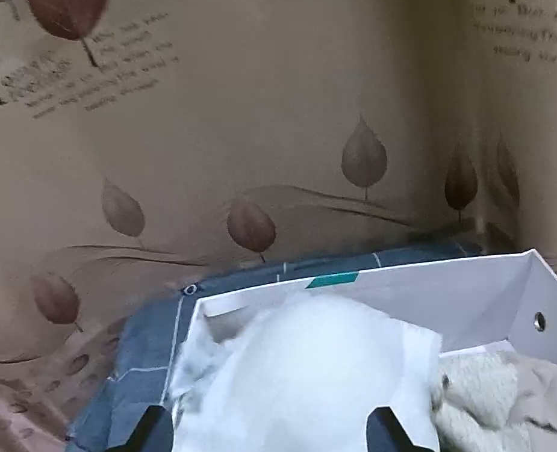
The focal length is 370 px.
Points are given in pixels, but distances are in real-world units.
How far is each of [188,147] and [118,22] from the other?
0.524 feet

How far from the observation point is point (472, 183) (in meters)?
0.46

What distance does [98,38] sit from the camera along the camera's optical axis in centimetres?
30.0

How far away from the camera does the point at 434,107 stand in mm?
372

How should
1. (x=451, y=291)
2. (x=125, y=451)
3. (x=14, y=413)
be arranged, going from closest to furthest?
1. (x=125, y=451)
2. (x=451, y=291)
3. (x=14, y=413)

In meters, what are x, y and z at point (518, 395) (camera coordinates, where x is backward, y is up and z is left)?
(-0.154, -0.083, -0.132)

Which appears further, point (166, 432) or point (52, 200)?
point (52, 200)

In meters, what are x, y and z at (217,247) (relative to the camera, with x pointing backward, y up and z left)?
(-0.482, -0.027, 0.080)

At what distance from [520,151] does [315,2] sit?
0.730 ft

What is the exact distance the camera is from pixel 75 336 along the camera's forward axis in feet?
1.50

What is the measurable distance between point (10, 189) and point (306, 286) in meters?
0.36

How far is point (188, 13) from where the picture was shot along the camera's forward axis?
299 millimetres

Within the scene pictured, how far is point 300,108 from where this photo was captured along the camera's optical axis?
36.9 centimetres

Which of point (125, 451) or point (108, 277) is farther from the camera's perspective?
point (108, 277)

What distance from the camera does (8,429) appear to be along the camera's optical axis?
0.44m

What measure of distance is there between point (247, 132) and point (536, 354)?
0.36 metres

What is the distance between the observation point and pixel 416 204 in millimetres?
457
